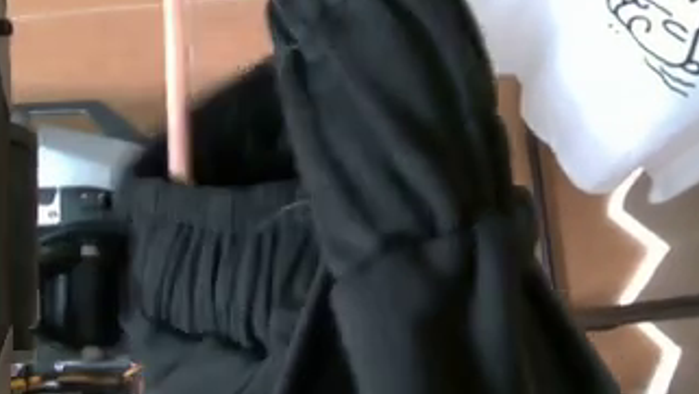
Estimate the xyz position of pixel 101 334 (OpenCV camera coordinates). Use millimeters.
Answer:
(-361, 200, 1014)

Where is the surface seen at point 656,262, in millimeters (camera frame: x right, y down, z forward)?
(559, 119, 1253)

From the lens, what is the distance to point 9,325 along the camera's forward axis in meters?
0.407

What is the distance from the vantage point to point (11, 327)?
0.426 m

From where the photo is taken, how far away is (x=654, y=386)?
123.7cm

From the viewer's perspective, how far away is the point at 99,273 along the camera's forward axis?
1031 millimetres

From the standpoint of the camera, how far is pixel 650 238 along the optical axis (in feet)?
4.143

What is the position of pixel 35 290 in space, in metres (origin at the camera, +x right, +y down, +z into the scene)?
(-0.210, 0.063, 0.470)

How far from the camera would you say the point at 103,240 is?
1040 millimetres

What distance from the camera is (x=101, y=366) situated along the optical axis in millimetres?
1008

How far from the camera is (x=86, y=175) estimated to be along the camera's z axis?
104.1cm

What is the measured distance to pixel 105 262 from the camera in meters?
1.037
